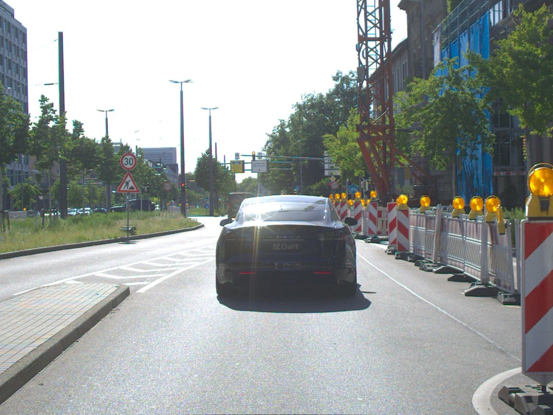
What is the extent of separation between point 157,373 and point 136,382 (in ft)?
1.98

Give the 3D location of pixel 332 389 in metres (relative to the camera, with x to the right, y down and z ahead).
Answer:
(0.42, 1.36, 8.93)

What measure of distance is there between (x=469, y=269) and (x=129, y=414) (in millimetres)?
13694

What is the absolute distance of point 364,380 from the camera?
9.29 meters

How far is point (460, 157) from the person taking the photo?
43679 millimetres

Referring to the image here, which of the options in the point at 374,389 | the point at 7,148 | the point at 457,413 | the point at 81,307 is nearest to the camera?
the point at 457,413

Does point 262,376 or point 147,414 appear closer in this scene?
point 147,414

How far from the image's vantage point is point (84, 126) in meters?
63.1

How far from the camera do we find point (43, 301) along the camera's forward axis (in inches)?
580

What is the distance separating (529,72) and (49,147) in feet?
91.3

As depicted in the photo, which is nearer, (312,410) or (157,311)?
(312,410)

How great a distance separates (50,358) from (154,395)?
155 cm

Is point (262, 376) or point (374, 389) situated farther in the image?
point (262, 376)

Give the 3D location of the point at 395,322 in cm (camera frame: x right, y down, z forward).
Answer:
(133, 128, 1328)

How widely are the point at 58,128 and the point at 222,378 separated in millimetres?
44748

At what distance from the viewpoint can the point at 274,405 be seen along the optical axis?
8432 mm

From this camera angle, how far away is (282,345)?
11.5 metres

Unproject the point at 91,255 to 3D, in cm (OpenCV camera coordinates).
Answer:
(-432, 110, 2760)

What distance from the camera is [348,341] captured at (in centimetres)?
1173

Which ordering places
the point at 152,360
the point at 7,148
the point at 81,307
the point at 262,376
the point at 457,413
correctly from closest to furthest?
the point at 457,413
the point at 262,376
the point at 152,360
the point at 81,307
the point at 7,148

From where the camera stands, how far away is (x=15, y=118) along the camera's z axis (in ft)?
139

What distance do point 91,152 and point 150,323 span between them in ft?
164

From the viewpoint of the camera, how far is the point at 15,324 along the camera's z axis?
40.7 feet
